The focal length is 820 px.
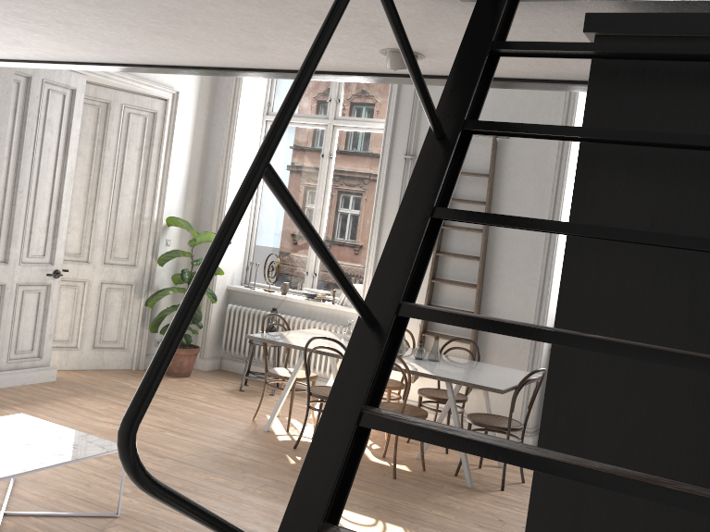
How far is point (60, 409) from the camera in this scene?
6676mm

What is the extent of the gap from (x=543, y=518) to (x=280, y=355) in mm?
6742

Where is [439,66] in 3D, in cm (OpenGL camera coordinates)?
(34, 82, -332)

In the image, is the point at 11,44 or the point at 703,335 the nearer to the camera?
the point at 703,335

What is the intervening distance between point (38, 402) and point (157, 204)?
2525 millimetres

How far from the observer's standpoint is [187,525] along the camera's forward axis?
4614 mm

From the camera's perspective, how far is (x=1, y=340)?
7.10m

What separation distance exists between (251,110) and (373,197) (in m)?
1.73

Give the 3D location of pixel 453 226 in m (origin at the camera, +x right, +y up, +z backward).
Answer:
(0.92, 0.37, -7.67)

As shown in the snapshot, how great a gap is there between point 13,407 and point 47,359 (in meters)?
1.07

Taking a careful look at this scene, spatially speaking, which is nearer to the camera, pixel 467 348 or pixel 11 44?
pixel 11 44

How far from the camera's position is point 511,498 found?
5.88 meters

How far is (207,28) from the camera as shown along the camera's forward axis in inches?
127

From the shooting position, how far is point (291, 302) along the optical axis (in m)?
8.85

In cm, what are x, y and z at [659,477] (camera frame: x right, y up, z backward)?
(53, -37, -142)

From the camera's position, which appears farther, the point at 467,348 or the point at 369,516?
the point at 467,348

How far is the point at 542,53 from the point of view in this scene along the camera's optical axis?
1983 mm

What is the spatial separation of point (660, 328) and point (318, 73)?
231 centimetres

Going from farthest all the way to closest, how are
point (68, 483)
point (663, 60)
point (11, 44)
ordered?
point (68, 483) → point (11, 44) → point (663, 60)

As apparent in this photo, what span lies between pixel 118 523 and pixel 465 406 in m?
3.87

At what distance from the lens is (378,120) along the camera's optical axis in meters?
8.66

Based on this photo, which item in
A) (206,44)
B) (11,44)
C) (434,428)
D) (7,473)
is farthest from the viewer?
(11,44)

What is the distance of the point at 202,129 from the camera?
8974 mm
